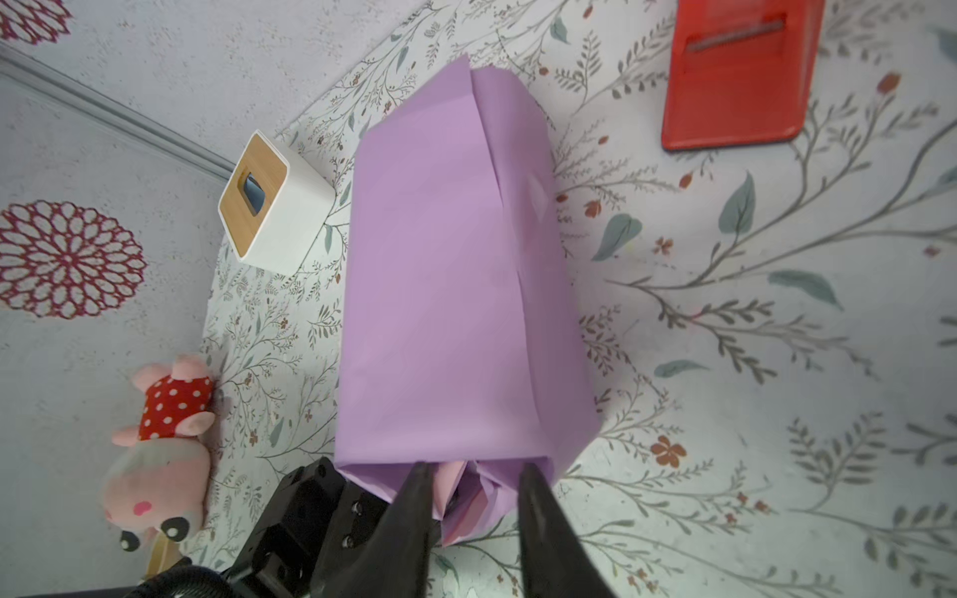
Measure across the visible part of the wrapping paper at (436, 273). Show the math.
True span ~ 24.9 cm
Edge pixels: (406, 101), (483, 531)
Apparent span = sqrt((483 - 406)**2 + (531 - 101)**2) = 437 px
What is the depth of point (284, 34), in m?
0.487
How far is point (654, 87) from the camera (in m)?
0.218
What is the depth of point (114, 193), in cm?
56.8
